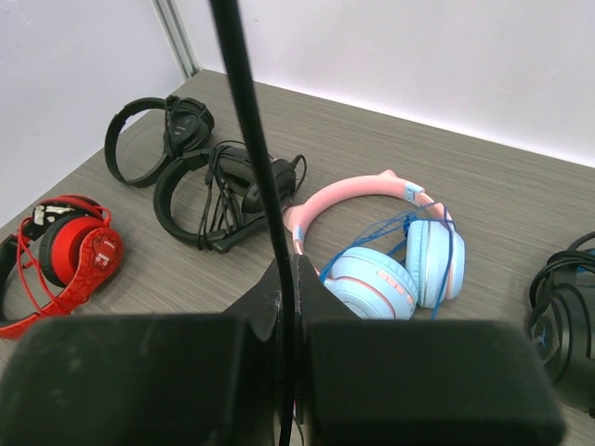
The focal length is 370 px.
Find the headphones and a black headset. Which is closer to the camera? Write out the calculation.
Headphones: pixel (81, 251), depth ≈ 40.7 cm
Black headset: pixel (189, 118), depth ≈ 55.6 cm
Compare the depths: 40.7 < 55.6
Closer to the camera: headphones
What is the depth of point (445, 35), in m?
0.472
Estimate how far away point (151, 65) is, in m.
0.726
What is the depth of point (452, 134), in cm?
54.6
